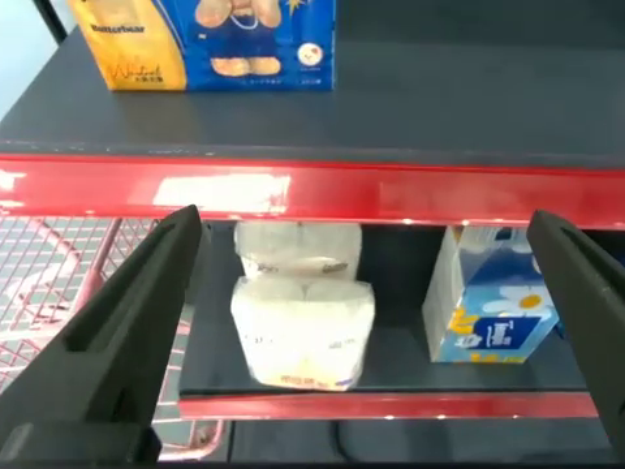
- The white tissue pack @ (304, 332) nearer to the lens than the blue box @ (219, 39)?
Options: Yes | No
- No
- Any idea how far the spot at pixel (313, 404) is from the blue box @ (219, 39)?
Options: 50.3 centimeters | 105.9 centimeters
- 50.3 centimeters
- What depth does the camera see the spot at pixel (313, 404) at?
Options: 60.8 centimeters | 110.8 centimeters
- 60.8 centimeters
